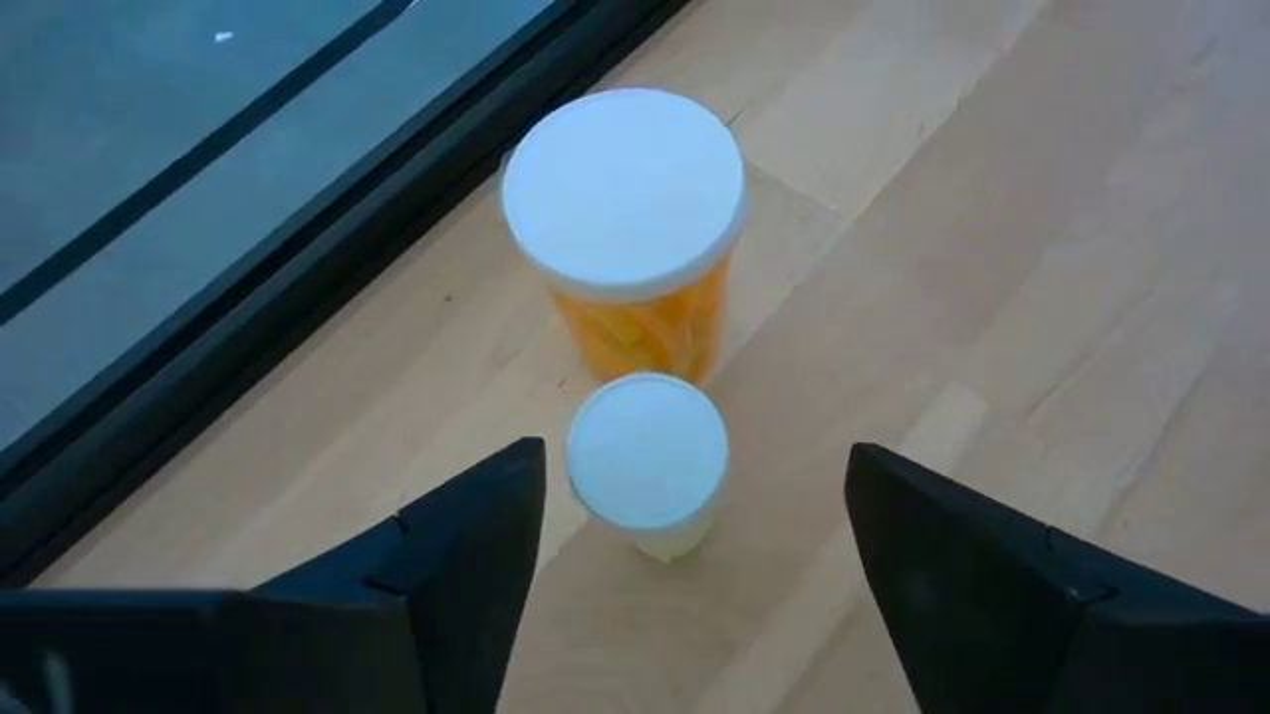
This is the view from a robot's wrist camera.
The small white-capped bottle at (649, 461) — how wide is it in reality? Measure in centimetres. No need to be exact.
3
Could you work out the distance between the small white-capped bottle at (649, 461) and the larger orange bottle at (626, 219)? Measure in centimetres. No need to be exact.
4
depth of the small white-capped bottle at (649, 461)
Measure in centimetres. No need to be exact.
10
